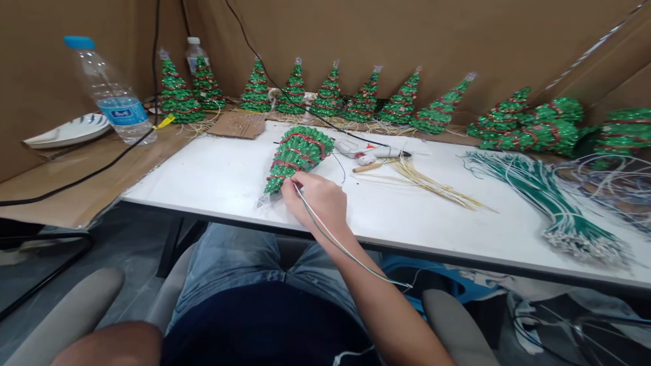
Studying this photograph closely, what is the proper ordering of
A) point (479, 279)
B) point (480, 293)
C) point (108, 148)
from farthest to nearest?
point (480, 293) → point (479, 279) → point (108, 148)

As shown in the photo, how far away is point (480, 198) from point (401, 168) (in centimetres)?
14.1

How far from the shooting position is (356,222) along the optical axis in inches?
12.35

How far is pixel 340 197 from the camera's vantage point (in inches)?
11.00

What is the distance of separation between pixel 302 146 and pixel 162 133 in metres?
0.337

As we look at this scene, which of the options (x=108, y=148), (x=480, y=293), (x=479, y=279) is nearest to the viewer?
(x=108, y=148)

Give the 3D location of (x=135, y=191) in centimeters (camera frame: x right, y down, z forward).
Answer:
(-29.0, 2.0, 26.8)

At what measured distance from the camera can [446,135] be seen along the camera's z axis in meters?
0.649

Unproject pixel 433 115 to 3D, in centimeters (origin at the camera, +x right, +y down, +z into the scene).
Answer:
(28.5, -24.5, 60.4)

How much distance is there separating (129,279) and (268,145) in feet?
3.142

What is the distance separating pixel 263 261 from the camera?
1.535ft

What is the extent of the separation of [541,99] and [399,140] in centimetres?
45.6

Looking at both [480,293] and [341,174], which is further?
[480,293]

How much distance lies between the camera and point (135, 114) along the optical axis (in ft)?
0.975

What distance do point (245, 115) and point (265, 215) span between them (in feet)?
1.356

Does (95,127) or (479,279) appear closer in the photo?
(95,127)

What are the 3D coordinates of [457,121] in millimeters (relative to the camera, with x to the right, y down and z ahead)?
(399, -258, 711)

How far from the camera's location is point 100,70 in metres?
0.229

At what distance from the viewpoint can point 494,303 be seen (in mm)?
859

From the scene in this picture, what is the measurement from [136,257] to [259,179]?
0.961 metres

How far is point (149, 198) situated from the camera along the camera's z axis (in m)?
0.269

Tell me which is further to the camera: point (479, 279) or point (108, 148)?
point (479, 279)

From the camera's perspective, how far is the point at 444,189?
408 millimetres
